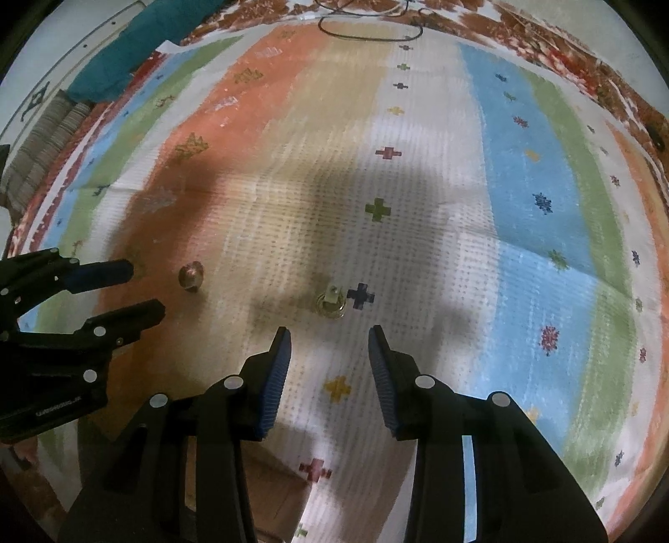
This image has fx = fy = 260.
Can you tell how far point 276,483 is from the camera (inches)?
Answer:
From the viewpoint of this photo, point 276,483 is 4.7in away.
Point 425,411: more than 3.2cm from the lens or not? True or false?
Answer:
True
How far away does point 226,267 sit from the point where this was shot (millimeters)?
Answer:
The distance between the lens and point 226,267 is 167mm.
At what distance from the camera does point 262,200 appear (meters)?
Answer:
Looking through the camera, point 262,200 is about 0.179m away.
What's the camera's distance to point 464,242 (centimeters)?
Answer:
The distance from the camera to point 464,242 is 15.2cm.
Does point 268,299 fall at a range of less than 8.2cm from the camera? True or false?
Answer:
False
